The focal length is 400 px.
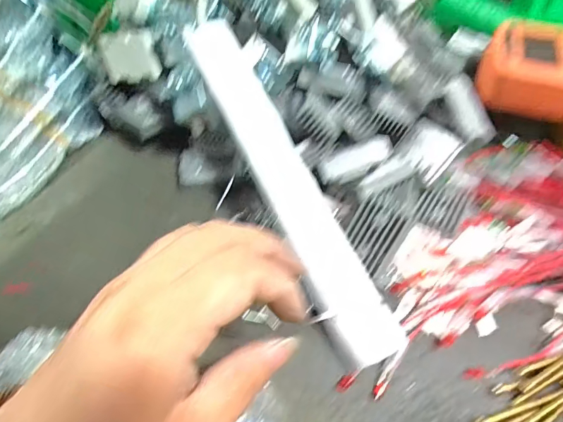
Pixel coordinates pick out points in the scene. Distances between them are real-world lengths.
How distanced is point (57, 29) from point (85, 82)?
0.040 m

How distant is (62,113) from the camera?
0.979 ft

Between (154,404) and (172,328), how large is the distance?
0.025 metres

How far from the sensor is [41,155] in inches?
11.58

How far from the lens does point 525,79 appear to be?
0.278 metres

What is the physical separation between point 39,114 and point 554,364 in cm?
36.1

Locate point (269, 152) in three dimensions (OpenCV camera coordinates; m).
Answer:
(-0.007, -0.035, 0.243)

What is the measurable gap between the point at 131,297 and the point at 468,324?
0.192m

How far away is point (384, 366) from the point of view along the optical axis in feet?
0.724

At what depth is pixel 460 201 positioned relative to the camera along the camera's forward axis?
0.887 feet

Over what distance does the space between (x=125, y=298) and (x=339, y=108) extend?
0.202m

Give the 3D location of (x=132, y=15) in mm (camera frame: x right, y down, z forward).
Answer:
(-107, -141, 289)

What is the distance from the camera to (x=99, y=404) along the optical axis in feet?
0.407

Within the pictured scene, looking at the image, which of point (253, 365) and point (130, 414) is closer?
point (130, 414)

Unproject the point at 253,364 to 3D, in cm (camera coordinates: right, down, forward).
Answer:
(-1.2, 6.4, 16.8)

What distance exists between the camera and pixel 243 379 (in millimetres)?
163

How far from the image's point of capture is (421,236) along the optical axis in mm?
258

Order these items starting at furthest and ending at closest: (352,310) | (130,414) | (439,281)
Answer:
1. (439,281)
2. (352,310)
3. (130,414)

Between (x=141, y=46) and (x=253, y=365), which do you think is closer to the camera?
(x=253, y=365)

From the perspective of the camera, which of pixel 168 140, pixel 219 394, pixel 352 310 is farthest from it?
pixel 168 140

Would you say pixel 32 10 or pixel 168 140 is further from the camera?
pixel 168 140

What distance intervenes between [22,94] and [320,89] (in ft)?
0.689

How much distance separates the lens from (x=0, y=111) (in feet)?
0.880
